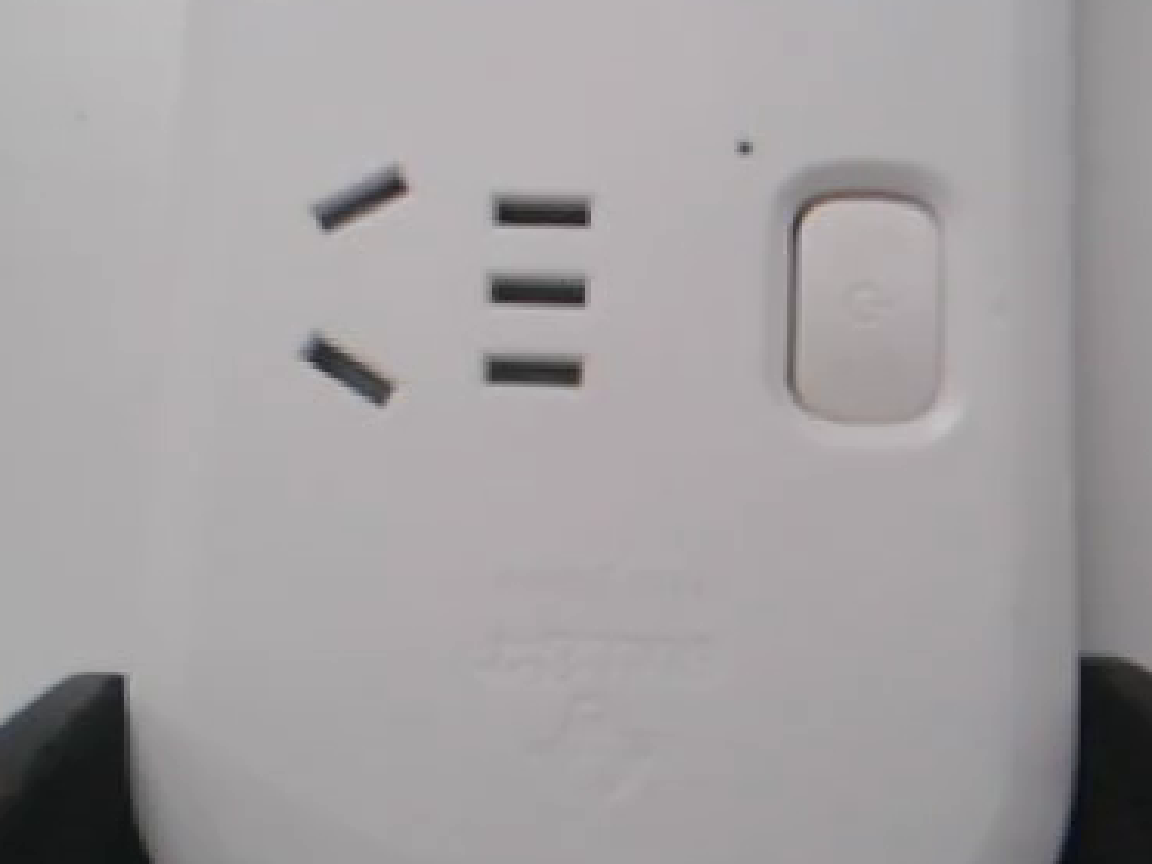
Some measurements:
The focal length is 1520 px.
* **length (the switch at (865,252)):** 1.7 centimetres
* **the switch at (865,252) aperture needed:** 1.1 centimetres
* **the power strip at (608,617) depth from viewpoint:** 10.9 centimetres
